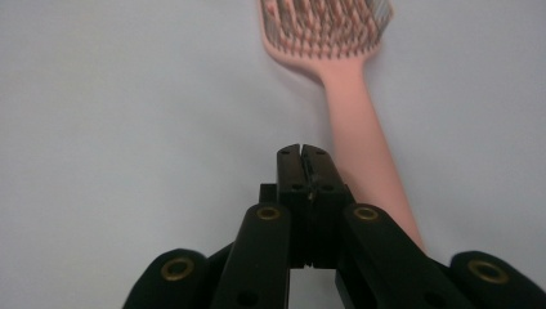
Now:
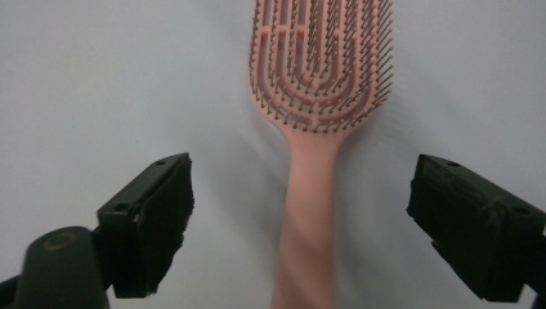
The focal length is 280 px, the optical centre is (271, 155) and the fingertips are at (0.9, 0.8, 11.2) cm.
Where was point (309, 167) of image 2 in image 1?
[344, 83]
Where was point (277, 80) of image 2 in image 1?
[292, 32]
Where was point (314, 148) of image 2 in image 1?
[343, 69]
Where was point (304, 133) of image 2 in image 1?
[330, 61]
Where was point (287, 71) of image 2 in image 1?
[299, 24]
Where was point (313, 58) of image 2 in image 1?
[317, 12]
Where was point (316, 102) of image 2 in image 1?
[331, 38]
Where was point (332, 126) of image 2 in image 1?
[352, 52]
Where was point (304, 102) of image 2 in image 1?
[321, 40]
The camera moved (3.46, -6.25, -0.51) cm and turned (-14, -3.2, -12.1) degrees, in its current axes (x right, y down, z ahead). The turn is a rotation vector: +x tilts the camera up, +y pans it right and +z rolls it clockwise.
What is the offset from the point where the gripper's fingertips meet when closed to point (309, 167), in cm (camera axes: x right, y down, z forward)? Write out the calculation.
Same point in image 1: (344, 83)
Lens distortion: small
With the camera's turn undone = (344, 83) rotated by (14, 3.2, 12.1) degrees = (392, 23)
Shift in y = 23 - 167 = -144 px
Pixels from centre = 23 - 155 = -132 px
Depth = (focal length * move down - pixels from centre * move ahead) / shift = (280 * (-6.25) - (-132) * (-0.51)) / (-144) = (-1750 - 67.32) / (-144) = -1817.32 / (-144) = 12.6 cm
Right of the camera = (x - centre x) * depth / focal length = (309 - 271) * 12.6 / 280 = 1.7 cm
Down from the camera = (y - centre y) * depth / focal length = (167 - 155) * 12.6 / 280 = 0.5 cm
From the fingertips = (right, down, depth) - fingertips = (1.7, 0.5, 12.6) - (0.9, 0.8, 11.2) = (0.8, -0.3, 1.4) cm
Between the fingers? maybe
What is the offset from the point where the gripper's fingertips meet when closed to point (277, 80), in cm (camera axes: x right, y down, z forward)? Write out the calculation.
Same point in image 1: (292, 32)
Lens distortion: small
With the camera's turn undone = (292, 32) rotated by (14, 3.2, 12.1) degrees = (350, -52)
Shift in y = -52 - 80 = -132 px
Pixels from centre = -52 - 155 = -207 px
Depth = (focal length * move down - pixels from centre * move ahead) / shift = (280 * (-6.25) - (-207) * (-0.51)) / (-132) = (-1750 - 105.57) / (-132) = -1855.57 / (-132) = 14.1 cm
Right of the camera = (x - centre x) * depth / focal length = (277 - 271) * 14.1 / 280 = 0.3 cm
Down from the camera = (y - centre y) * depth / focal length = (80 - 155) * 14.1 / 280 = -3.8 cm
From the fingertips = (right, down, depth) - fingertips = (0.3, -3.8, 14.1) - (0.9, 0.8, 11.2) = (-0.6, -4.6, 2.9) cm
Between the fingers? no
